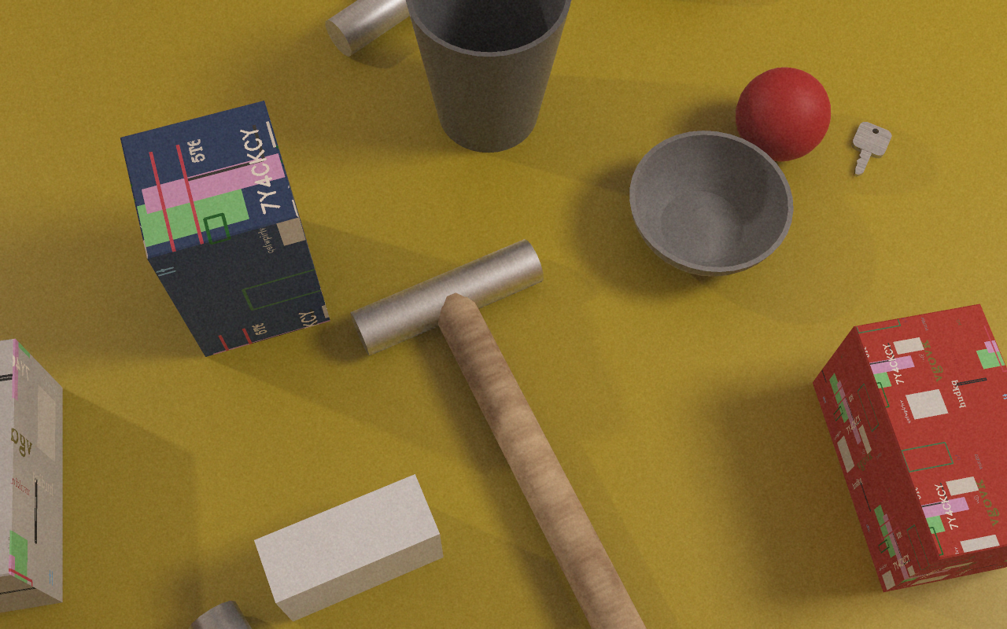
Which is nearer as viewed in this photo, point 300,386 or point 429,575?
point 429,575

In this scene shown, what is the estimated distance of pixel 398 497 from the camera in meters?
0.545

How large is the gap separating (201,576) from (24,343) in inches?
6.96

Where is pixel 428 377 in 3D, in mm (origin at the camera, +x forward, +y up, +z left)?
(627, -36, 43)

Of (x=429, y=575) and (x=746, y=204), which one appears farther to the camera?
(x=746, y=204)

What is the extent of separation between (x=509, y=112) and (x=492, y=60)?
62 mm

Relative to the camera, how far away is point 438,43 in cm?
58.8

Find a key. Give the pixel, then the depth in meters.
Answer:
(869, 144), 0.695 meters

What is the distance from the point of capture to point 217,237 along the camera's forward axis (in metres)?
0.526

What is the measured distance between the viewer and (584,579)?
0.557 meters

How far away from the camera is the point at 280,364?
62.9 cm

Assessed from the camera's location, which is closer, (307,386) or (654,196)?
(307,386)

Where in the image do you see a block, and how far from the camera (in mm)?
[350,548], 534 mm

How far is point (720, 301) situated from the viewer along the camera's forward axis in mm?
650

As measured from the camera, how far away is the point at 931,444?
53.1cm

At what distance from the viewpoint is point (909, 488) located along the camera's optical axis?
52.7 cm

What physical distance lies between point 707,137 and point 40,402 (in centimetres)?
40.5

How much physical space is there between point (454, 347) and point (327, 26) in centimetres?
24.3

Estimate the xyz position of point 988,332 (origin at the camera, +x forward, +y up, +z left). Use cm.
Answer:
(55.7, -0.9, -24.6)
